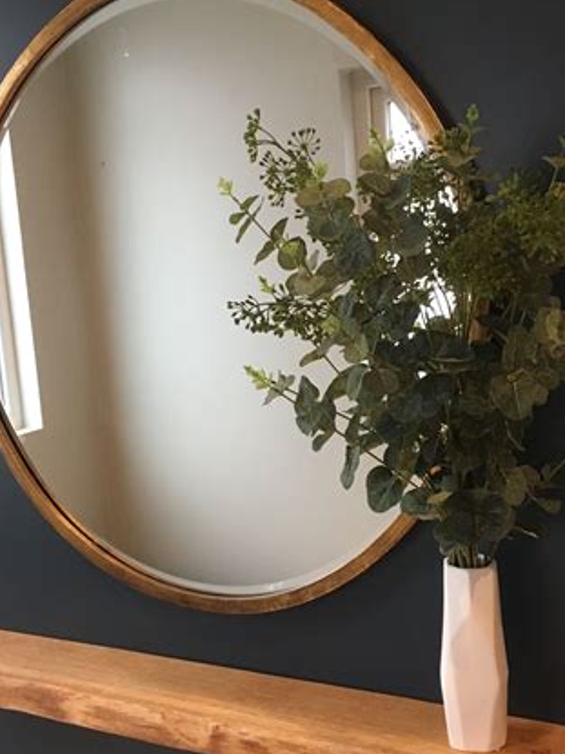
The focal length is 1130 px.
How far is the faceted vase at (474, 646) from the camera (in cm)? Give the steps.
Opposite edges: (474, 567), (474, 753)
Physical size ≈ 20.0 cm
Size in pixels = 753 - 567 = 186 px
Distance from the camera = focal length * physical size / size in pixels = 1130 * 20.0 / 186 = 121.5 cm
